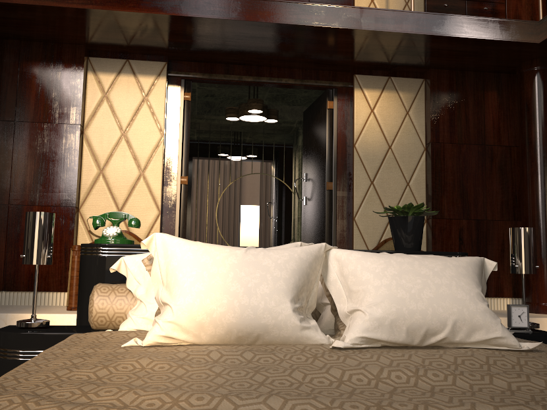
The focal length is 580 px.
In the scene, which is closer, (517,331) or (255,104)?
(517,331)

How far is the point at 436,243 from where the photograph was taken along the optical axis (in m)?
4.58

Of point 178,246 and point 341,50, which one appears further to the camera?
point 341,50

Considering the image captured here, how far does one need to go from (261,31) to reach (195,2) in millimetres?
496

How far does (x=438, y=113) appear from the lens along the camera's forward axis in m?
4.69

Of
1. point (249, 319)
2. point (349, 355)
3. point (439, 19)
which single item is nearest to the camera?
point (349, 355)

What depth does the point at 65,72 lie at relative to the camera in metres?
4.32

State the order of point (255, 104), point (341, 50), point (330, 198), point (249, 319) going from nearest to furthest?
point (249, 319) → point (341, 50) → point (330, 198) → point (255, 104)

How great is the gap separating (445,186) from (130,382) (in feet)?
12.9

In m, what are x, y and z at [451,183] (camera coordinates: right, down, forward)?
(1.41, -0.17, 4.64)

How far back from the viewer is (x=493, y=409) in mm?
829

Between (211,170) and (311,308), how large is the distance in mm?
4884

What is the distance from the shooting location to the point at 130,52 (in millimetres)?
4501

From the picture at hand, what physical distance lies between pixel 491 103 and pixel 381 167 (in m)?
1.05

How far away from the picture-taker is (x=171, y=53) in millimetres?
4511

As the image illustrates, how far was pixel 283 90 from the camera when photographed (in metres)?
5.73

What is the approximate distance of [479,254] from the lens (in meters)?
4.62

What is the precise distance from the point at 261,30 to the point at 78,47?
141cm

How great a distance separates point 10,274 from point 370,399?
148 inches

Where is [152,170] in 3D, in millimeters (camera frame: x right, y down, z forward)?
(-917, -263, 4434)

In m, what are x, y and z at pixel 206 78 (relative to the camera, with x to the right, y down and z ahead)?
(-0.54, -1.02, 4.69)

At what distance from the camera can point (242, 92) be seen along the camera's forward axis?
5.83m

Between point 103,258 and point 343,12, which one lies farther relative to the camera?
point 343,12
